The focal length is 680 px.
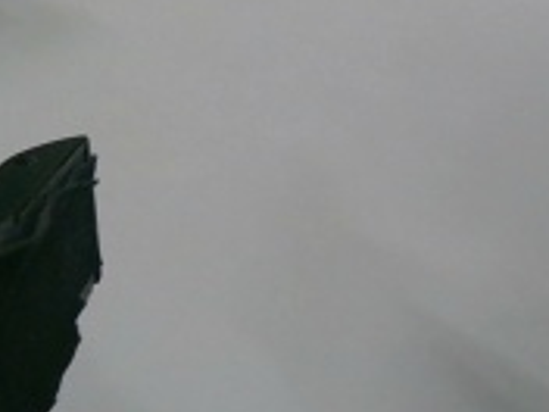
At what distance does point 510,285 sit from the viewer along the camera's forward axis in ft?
0.55

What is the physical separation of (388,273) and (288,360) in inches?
1.34

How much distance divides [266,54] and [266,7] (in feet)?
0.08

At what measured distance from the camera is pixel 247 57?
0.783ft

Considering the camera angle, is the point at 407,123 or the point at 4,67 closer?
the point at 407,123

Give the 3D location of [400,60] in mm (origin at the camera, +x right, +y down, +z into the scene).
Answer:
(41, -47, 216)

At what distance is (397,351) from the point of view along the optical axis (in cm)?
16.8

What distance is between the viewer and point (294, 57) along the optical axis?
23.2 cm

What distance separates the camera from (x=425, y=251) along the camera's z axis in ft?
0.59

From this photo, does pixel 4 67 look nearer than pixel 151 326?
No

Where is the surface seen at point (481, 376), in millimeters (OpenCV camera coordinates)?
(48, 39, 159)

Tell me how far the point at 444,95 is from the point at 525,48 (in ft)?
0.10

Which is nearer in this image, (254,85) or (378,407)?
(378,407)

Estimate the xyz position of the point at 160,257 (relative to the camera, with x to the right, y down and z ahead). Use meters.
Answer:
(-0.033, 0.015, 0.204)

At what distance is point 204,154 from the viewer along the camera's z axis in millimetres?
220

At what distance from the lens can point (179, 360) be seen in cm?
18.4

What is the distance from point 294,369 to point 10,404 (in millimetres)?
107

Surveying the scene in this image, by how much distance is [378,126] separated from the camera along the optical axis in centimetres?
20.5

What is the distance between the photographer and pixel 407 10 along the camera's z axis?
0.747ft

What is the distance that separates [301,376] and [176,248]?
56 mm
